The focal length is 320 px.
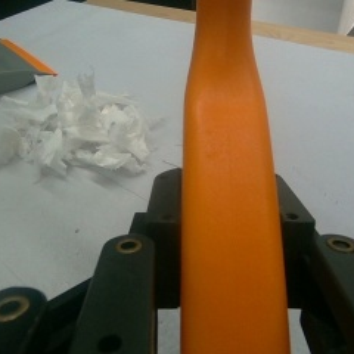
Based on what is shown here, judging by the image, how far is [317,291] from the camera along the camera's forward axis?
7.0cm

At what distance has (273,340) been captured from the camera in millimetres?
62

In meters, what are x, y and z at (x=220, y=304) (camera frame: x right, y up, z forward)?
(0.009, -0.026, 0.065)

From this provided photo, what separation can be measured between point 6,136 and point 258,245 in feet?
0.891

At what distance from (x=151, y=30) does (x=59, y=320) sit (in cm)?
48.3

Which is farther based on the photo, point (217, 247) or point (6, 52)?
point (6, 52)

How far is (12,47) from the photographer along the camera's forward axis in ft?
1.507

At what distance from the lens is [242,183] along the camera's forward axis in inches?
2.91

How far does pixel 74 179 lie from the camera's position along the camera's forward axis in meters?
0.260

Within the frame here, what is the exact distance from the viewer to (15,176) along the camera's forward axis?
270 millimetres

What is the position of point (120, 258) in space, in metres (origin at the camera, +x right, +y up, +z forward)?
(-0.012, -0.017, 0.068)

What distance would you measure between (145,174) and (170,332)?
4.81 inches

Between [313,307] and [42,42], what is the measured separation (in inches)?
20.72

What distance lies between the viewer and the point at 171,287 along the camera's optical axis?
0.079 meters

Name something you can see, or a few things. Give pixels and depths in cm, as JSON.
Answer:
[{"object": "scraps", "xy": [74, 133], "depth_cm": 26.1}]

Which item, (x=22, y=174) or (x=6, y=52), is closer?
(x=22, y=174)

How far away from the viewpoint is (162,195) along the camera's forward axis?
0.092 metres
